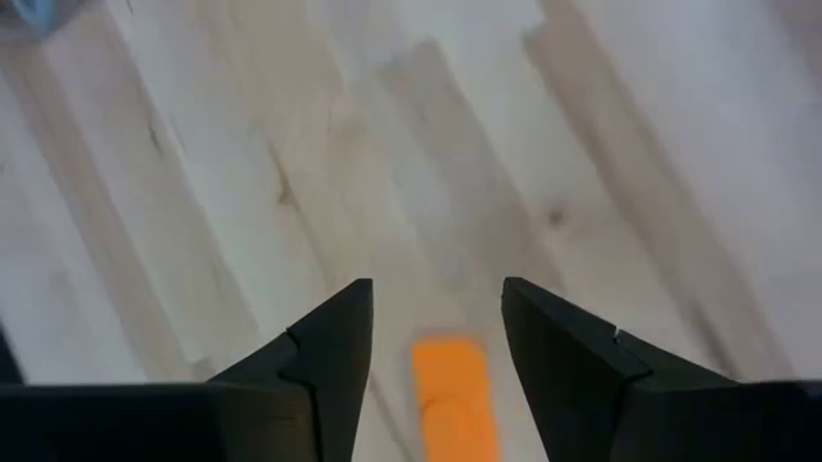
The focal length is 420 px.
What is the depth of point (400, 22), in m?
0.179
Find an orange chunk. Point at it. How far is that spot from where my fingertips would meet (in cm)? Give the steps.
Where the fingertips would meet: at (449, 300), depth ≈ 10.9 cm
Orange chunk: at (452, 393), depth ≈ 17.5 cm
Forward = object depth - fingertip depth = 17.5 - 10.9 = 6.6 cm
Right of the fingertips ≈ 0.8 cm
Down from the fingertips ≈ 5.1 cm
Straight-line distance = √(forward² + right² + down²) = √(6.6² + 0.8² + 5.1²) = 8.4 cm
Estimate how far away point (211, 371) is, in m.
0.202
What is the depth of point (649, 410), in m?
0.055
